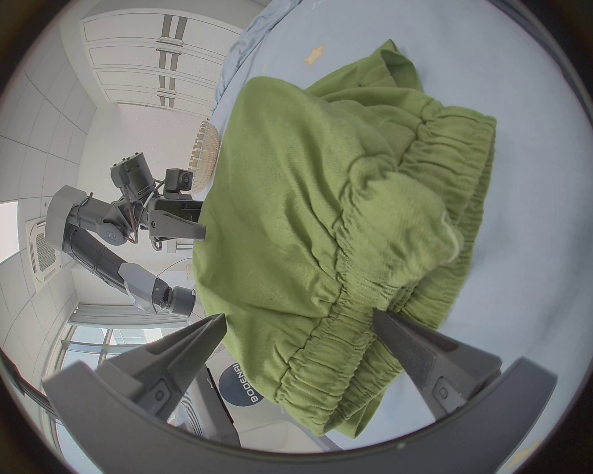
Measure the spot at (176, 126) to the spot at (181, 116), straight line. (Unit: m) Tell me briefly.
=> My estimate is 0.16 m.
what depth is the spot at (165, 196) at
(Unit: m) Tell me briefly.
=> Roughly 0.18 m from the viewpoint.
Is the spot at (162, 158) more in the foreground than the spot at (167, 180)?
=> no
Check which of the spot at (176, 126) and the spot at (187, 148) is farther from the camera. Tell me briefly.
=> My answer is the spot at (187, 148).
camera to the spot at (181, 128) distance pls
(Unit: m) Tell me briefly.
=> Around 1.70 m.
